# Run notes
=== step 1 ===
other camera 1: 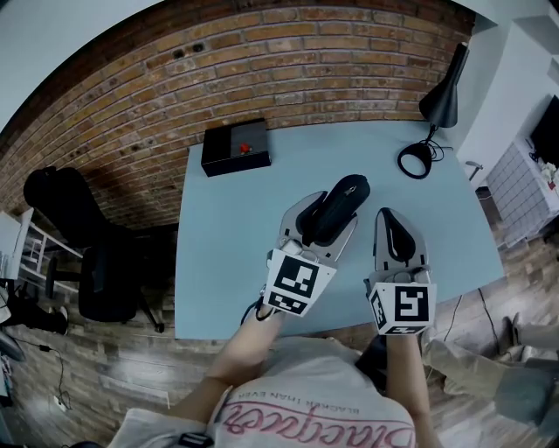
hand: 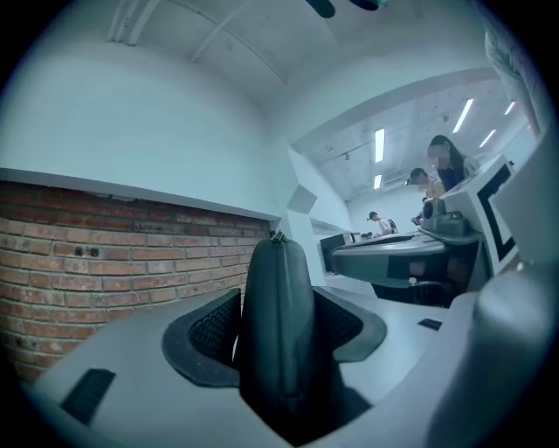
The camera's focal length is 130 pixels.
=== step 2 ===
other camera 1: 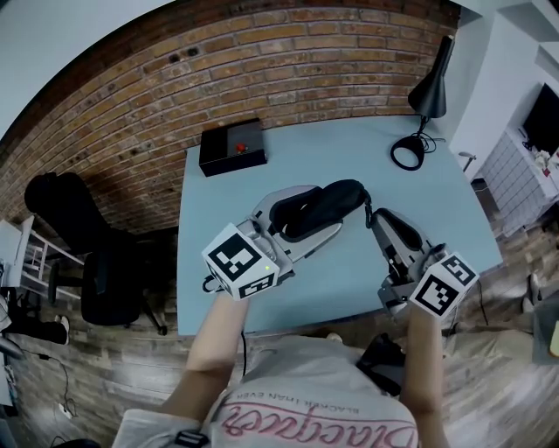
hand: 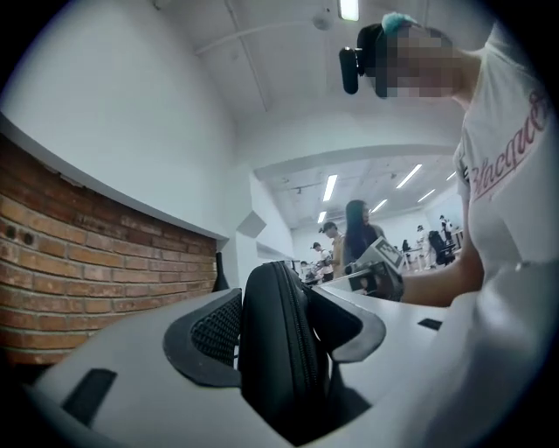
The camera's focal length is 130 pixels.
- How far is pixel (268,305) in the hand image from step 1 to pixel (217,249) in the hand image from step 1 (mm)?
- Looks like 692 mm.
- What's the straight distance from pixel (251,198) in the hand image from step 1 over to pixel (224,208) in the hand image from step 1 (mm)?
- They're about 211 mm apart.
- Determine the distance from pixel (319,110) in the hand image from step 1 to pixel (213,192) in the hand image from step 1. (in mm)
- My estimate is 1270 mm.
